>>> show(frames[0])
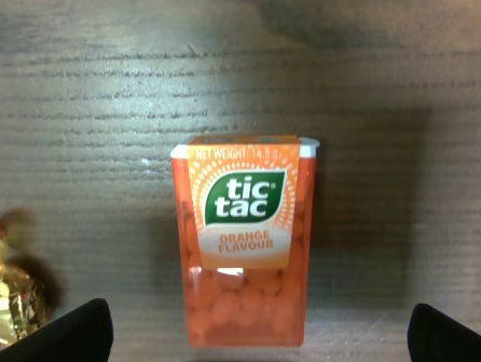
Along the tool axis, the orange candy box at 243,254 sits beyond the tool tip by 0.01 metres.
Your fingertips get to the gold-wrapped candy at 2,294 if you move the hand 0.07 metres left, 0.00 metres up and 0.00 metres forward.
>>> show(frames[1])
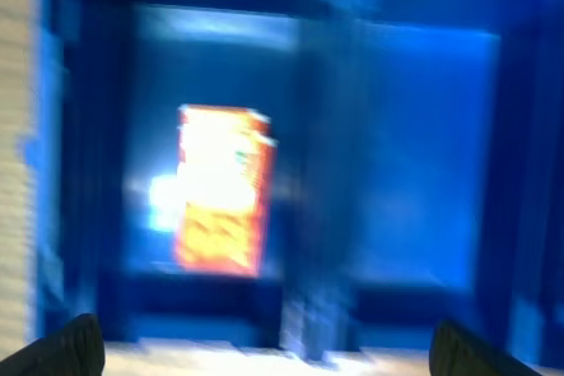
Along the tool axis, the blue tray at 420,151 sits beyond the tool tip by 0.14 metres.
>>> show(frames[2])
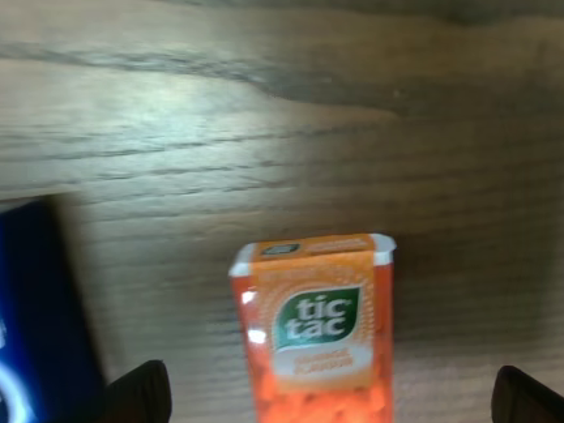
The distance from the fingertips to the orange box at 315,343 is 0.01 metres.
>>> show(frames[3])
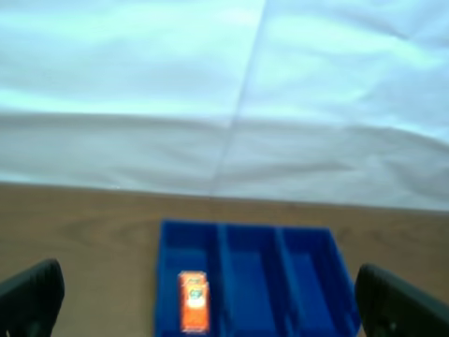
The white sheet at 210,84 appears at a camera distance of 0.45 metres.
